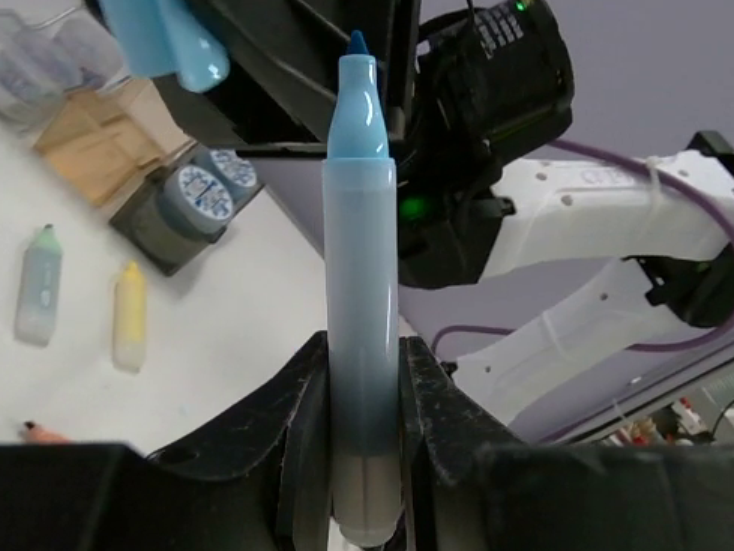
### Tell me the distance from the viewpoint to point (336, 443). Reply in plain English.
Its depth is about 94 millimeters.

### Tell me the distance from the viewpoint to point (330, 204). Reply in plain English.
Its depth is about 107 millimeters.

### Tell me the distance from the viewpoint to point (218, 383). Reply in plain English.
Its depth is about 515 millimeters.

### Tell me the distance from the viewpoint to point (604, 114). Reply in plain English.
Its depth is about 701 millimeters.

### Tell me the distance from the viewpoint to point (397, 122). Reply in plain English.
Its depth is about 209 millimeters.

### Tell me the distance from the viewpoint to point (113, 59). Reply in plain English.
Its depth is about 576 millimeters.

